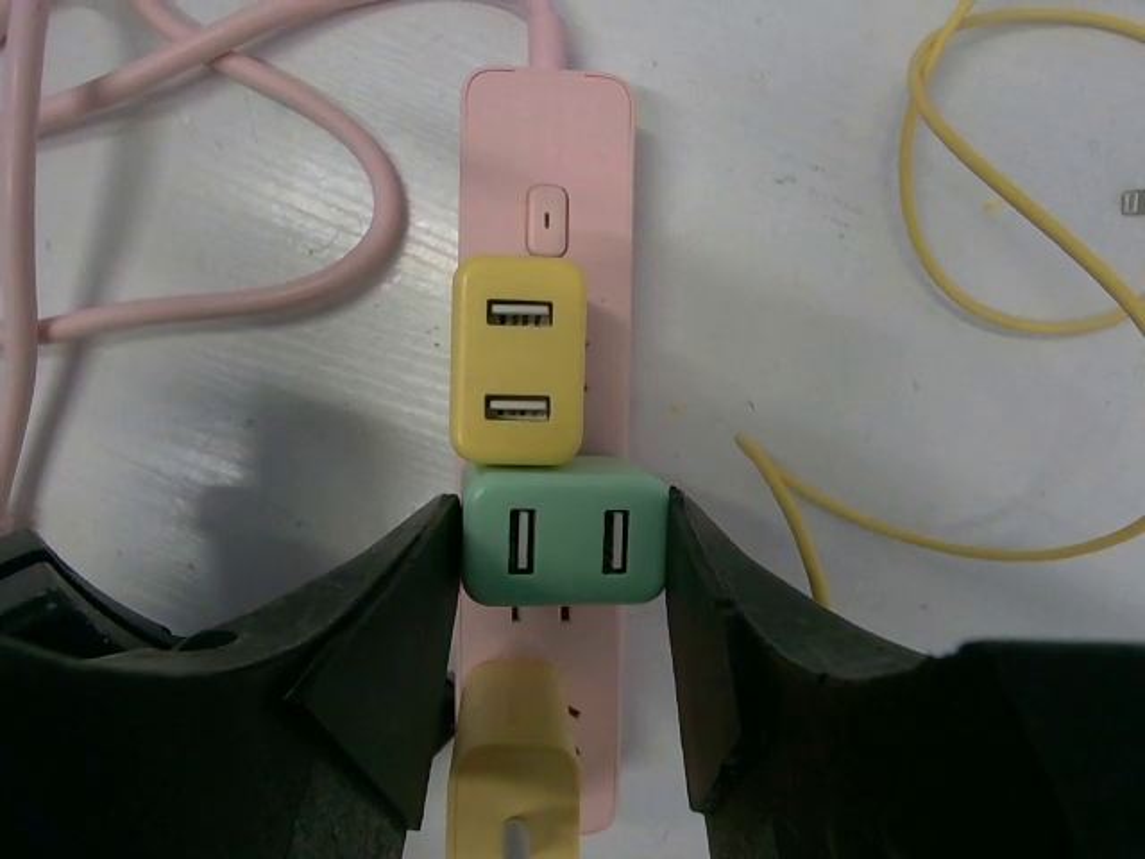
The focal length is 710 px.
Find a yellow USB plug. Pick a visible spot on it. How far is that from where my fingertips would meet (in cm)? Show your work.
Where the fingertips would meet: at (561, 513), depth: about 14.9 cm
Yellow USB plug: at (519, 305), depth: about 12.9 cm
Ahead = object depth - fingertip depth = 12.9 - 14.9 = -2.0 cm
Right of the fingertips: about -0.7 cm
Down from the fingertips: about -4.1 cm
Total distance = sqrt(ahead^2 + right^2 + down^2) = sqrt((-2.0)^2 + (-0.7)^2 + (-4.1)^2) = 4.6 cm
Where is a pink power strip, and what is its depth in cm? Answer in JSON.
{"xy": [542, 129], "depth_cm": 16.9}
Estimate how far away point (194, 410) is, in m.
0.206
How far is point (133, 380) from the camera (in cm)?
20.5
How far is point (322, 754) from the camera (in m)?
0.073
